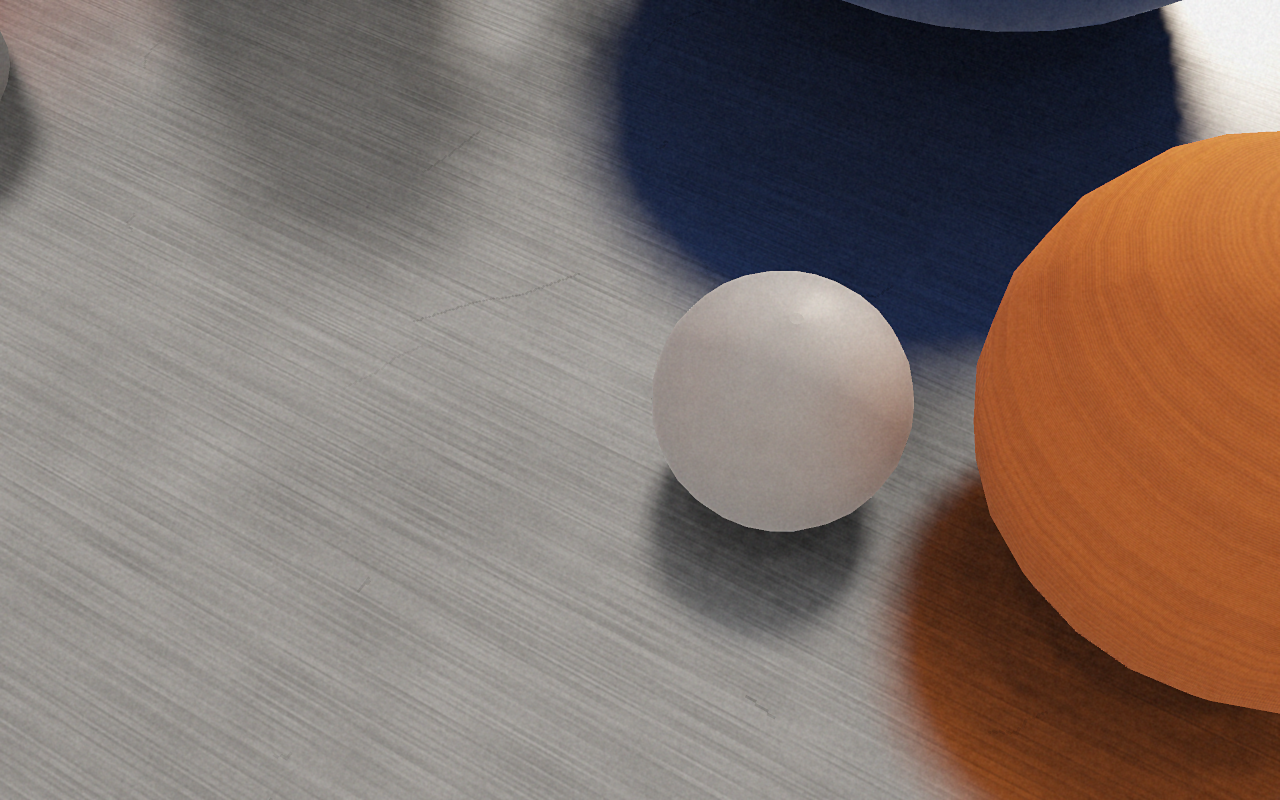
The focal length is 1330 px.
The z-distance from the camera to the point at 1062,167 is 262 mm.
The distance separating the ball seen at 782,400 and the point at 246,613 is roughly 88 mm.
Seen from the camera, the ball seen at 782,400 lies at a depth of 183 mm.
